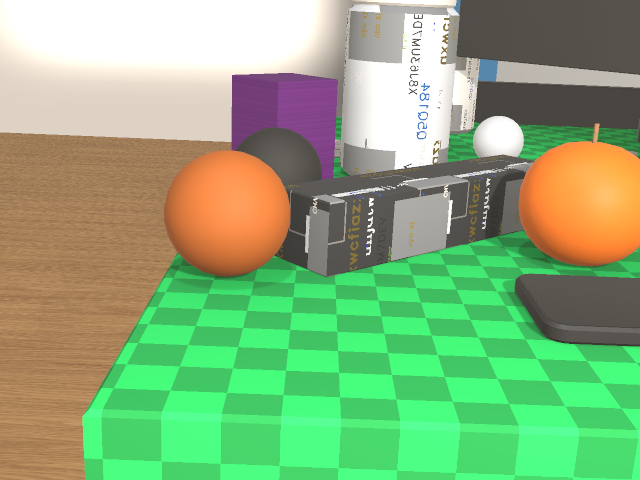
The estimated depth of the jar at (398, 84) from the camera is 601 mm.
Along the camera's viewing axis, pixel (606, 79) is 4555 mm out.
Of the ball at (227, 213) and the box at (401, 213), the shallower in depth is the ball.
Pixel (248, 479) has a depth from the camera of 276 mm.
